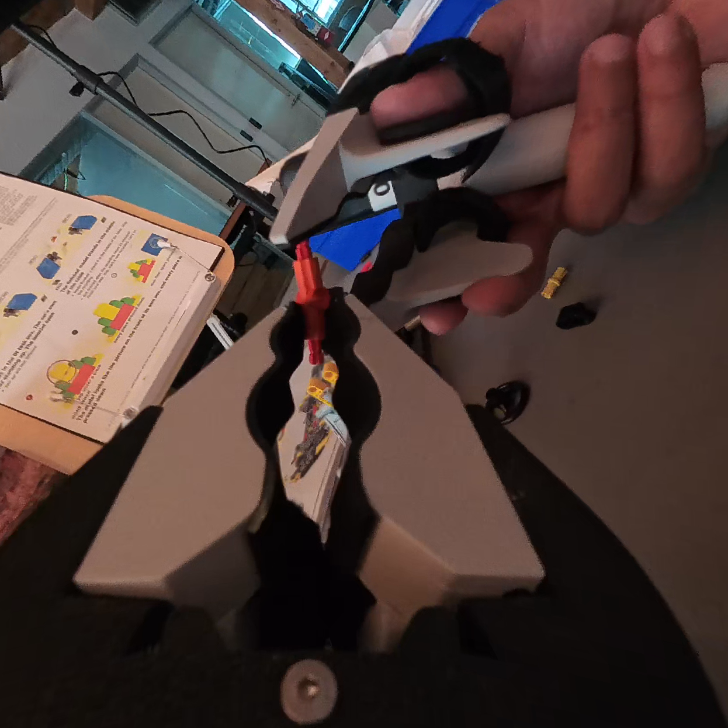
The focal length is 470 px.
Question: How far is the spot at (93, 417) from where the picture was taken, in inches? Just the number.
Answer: 18.5

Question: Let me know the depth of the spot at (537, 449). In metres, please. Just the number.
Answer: 0.205

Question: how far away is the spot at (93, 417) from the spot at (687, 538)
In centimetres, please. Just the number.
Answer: 49.9

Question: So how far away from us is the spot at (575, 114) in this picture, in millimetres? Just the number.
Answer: 175

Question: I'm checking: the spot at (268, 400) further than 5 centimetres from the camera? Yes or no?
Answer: yes

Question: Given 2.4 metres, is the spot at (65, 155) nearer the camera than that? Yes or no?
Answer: no

